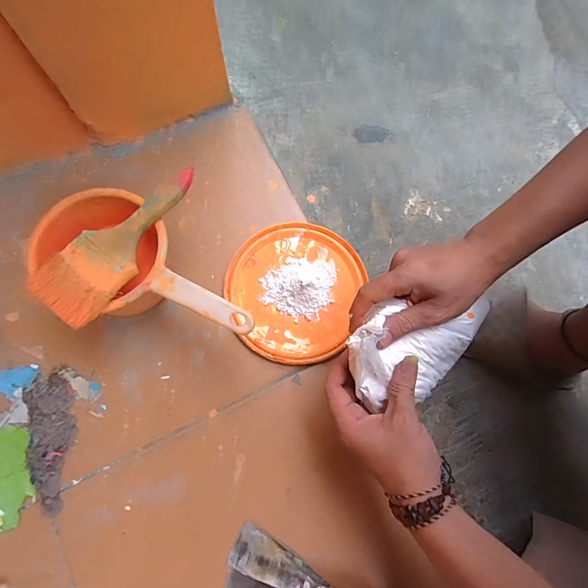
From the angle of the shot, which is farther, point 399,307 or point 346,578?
point 346,578

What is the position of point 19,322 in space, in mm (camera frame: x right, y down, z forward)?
(-331, 35, 435)

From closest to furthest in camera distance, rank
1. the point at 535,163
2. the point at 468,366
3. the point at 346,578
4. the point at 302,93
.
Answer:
the point at 346,578, the point at 468,366, the point at 302,93, the point at 535,163

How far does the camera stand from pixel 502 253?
0.992 ft

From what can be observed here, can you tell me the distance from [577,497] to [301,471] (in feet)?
1.119

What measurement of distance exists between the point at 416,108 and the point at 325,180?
0.254 metres

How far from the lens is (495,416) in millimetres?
447

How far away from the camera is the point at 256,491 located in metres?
0.392

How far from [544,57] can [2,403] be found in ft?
3.818

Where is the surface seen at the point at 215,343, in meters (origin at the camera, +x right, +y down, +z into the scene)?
(-0.095, 0.061, 0.439)

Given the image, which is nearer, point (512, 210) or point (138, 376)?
point (512, 210)

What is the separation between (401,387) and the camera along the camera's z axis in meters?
0.309

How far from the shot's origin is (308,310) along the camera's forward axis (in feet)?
1.459

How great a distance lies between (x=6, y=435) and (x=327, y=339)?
377mm

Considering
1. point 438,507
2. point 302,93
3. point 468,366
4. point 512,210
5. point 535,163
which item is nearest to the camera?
point 438,507

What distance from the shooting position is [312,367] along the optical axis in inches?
16.76

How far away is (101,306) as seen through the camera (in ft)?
1.111

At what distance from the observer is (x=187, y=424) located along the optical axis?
411mm

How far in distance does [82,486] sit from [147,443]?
7.8cm

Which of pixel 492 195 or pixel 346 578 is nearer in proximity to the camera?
pixel 346 578

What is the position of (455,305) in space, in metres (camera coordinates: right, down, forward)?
(0.140, 0.010, 0.312)

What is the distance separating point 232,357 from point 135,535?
0.685 ft

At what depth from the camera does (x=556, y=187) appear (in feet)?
0.938
